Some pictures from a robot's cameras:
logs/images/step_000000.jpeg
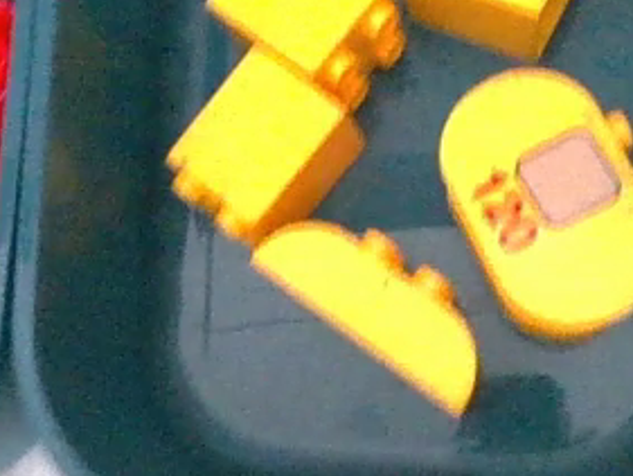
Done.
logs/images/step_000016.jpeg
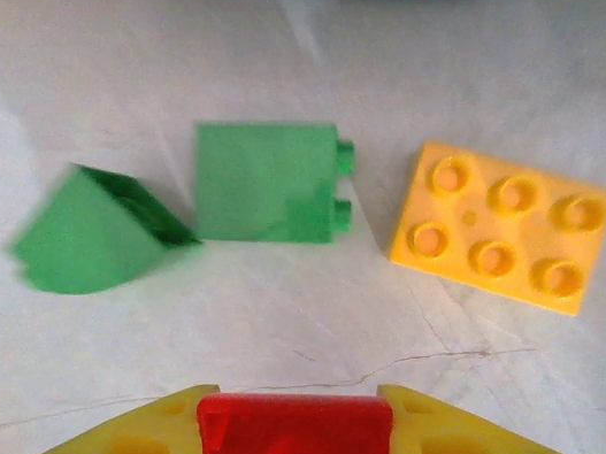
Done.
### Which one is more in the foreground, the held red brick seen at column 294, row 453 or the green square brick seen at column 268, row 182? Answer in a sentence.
The held red brick is in front.

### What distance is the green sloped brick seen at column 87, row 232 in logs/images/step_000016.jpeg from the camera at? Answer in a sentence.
I'd say 4.2 inches.

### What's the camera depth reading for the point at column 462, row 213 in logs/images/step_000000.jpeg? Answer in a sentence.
I'd say 8.6 inches.

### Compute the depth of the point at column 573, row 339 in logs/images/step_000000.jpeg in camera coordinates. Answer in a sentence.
It's roughly 9.2 inches from the lens.

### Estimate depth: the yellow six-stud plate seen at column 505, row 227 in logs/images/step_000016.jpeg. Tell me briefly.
Approximately 4.4 inches.

